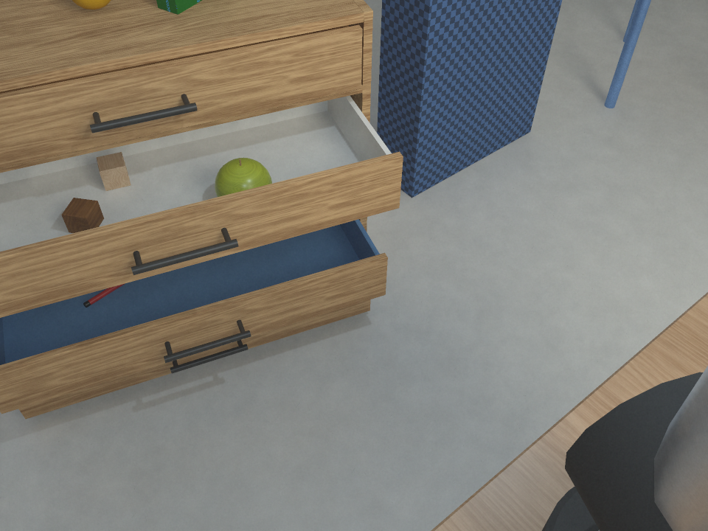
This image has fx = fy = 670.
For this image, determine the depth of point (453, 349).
~125.8 centimetres.
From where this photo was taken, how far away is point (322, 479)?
~108.1 centimetres.
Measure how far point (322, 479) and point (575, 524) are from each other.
~73.3 centimetres.
